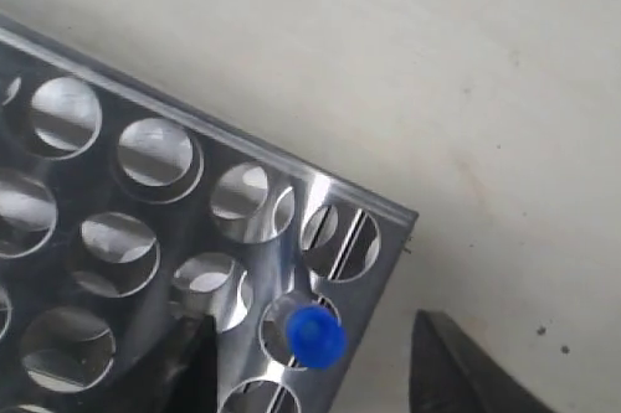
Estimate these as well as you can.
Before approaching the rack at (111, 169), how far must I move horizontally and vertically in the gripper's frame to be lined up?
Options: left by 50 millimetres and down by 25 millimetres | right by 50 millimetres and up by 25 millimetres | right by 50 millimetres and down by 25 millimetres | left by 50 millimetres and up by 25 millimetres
left by 50 millimetres and up by 25 millimetres
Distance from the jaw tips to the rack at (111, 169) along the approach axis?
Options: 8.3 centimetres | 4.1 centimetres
4.1 centimetres
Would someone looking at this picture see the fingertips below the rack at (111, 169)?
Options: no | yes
yes
